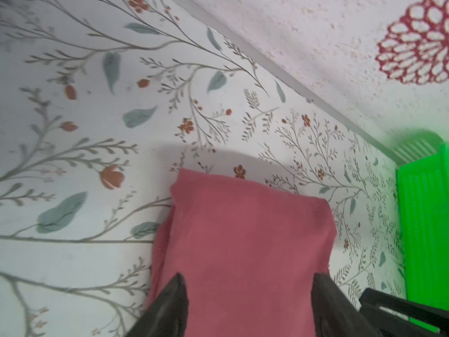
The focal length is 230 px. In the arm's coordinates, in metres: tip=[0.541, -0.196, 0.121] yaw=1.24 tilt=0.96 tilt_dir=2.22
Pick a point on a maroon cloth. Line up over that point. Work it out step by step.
Maroon cloth: at (245, 237)
Going straight down, the gripper lands at: (175, 260)
Offset right in the image ≈ 0.057 m
Offset up in the image ≈ 0.013 m
Image right, in the arm's axes = (cos(yaw), sin(yaw)) = (cos(1.24), sin(1.24)) = (0.325, 0.946)
Image up, in the arm's axes = (-sin(yaw), cos(yaw)) = (-0.946, 0.325)
Move = offset right × image right + offset up × image up = 0.057 × (0.325, 0.946) + 0.013 × (-0.946, 0.325) = (0.006, 0.058) m
New position = tip + move = (0.541, -0.196) + (0.006, 0.058) = (0.547, -0.138) m
Length of the move = √(0.006² + 0.058²) = 0.058 m
Already lined up (within 0.02 m)? 0.058 ≥ 0.02, so no
